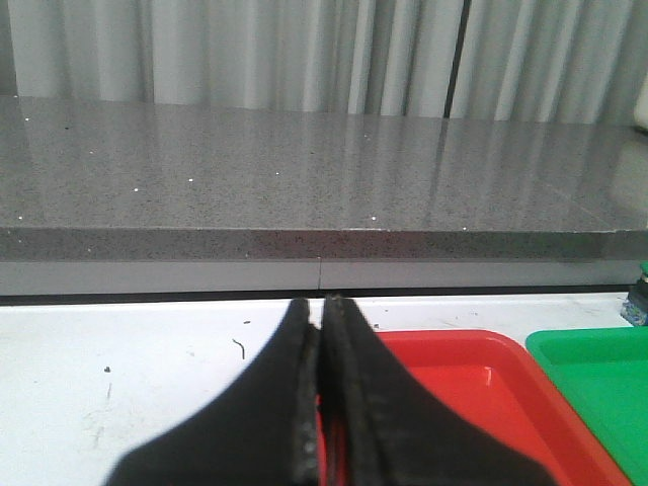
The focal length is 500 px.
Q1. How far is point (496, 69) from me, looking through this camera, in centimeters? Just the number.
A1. 123.1

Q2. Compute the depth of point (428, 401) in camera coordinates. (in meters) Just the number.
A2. 0.076

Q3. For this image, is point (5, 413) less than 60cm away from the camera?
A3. yes

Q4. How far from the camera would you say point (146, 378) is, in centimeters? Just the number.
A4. 46.7

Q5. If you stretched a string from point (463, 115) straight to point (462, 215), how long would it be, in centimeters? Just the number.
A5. 68.4

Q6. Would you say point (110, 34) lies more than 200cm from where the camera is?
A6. no

